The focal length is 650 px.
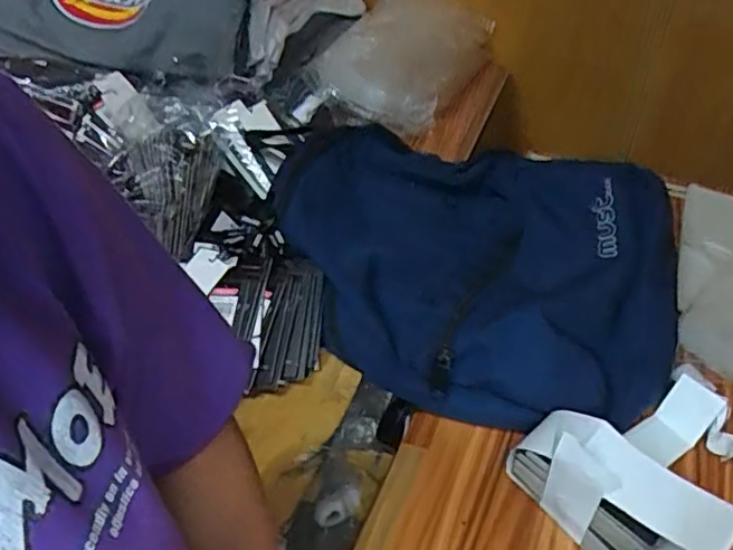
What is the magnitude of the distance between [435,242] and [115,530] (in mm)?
533

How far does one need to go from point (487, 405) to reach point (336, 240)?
0.761 ft

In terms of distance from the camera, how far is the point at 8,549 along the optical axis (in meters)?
0.187

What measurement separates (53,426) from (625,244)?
0.573 m

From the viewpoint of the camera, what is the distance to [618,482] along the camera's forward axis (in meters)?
0.483

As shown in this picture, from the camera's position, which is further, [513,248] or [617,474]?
[513,248]

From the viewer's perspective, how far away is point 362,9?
1.122 metres

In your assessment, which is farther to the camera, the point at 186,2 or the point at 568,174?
the point at 186,2

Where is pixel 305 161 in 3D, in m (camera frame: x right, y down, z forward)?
(-0.070, -0.130, 0.749)

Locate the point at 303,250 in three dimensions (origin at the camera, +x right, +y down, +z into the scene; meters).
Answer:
(-0.065, -0.025, 0.675)

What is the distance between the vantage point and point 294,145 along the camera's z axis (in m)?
0.768

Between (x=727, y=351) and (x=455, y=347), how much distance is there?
0.927ft

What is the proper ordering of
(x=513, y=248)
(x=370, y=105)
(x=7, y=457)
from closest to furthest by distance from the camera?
(x=7, y=457) → (x=513, y=248) → (x=370, y=105)

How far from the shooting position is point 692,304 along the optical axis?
0.703 metres

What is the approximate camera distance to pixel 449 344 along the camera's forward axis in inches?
22.76

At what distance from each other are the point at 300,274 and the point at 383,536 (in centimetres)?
26.3

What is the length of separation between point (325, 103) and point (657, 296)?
0.535m

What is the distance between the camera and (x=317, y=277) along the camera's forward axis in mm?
653

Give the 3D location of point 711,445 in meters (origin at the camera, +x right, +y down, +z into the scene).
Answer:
(0.304, 0.150, 0.574)

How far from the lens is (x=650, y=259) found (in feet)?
2.148

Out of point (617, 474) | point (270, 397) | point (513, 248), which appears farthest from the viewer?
point (513, 248)

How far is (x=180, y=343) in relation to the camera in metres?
0.373

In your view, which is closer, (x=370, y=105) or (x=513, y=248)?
(x=513, y=248)
